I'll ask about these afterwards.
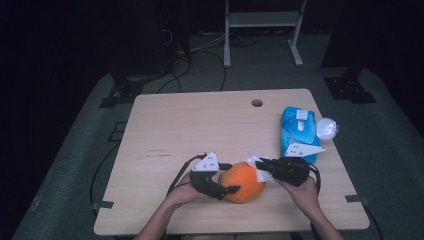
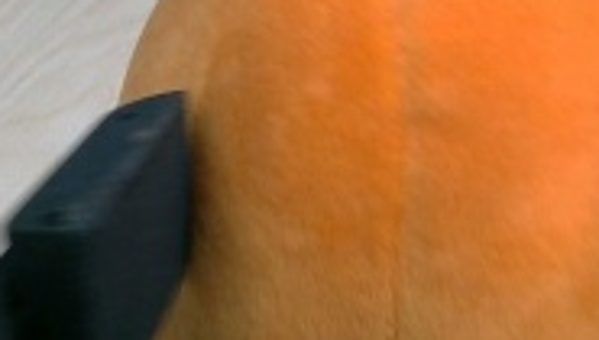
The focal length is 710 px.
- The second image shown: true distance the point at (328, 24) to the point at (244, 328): 3.6 centimetres
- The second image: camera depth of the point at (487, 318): 7.3 centimetres
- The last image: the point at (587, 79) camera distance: 8.1 centimetres
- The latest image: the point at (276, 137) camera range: 8.1 centimetres
